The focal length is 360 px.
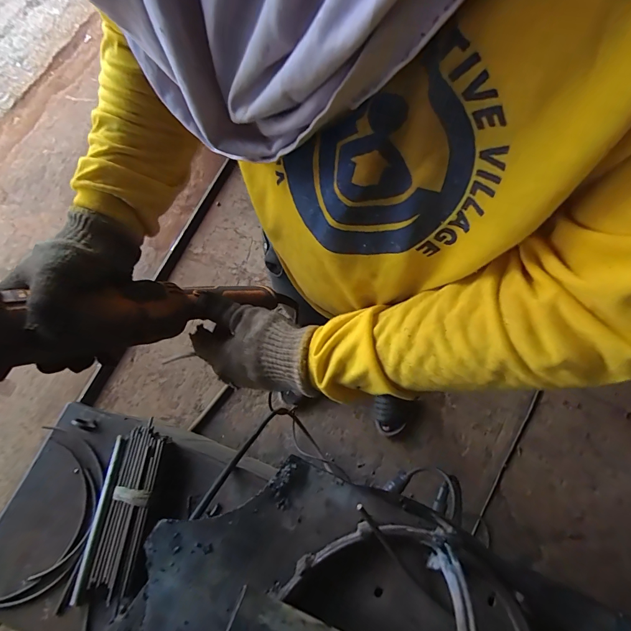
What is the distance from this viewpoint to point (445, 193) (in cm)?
21.2

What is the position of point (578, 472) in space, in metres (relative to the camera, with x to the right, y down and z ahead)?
(0.820, 0.488, 1.134)

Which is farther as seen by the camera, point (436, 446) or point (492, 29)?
point (436, 446)

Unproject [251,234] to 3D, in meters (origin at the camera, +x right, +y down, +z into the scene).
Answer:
(-0.242, -0.308, 1.378)

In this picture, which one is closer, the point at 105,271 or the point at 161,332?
the point at 105,271

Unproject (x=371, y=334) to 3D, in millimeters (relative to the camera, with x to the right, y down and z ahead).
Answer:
(43, 14, 278)

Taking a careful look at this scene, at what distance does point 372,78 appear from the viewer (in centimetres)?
16.6

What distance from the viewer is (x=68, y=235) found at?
1.039ft

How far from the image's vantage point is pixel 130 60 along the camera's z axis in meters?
0.314

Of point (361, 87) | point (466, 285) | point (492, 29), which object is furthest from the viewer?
point (466, 285)

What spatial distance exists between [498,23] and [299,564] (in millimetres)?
369

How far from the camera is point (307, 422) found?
1161 millimetres

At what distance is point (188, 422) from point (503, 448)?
3.278ft

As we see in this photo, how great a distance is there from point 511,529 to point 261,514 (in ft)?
3.550

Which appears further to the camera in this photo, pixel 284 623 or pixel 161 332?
pixel 161 332

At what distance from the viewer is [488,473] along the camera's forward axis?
1.125 m

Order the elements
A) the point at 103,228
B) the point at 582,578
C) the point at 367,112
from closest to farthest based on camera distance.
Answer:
the point at 367,112 < the point at 103,228 < the point at 582,578

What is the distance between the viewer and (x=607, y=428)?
1.181 m

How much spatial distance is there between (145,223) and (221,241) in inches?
40.73

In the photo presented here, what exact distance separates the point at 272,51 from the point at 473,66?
0.091 m

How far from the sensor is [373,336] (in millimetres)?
278

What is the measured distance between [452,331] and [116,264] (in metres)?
0.300

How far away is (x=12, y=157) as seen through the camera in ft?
5.602
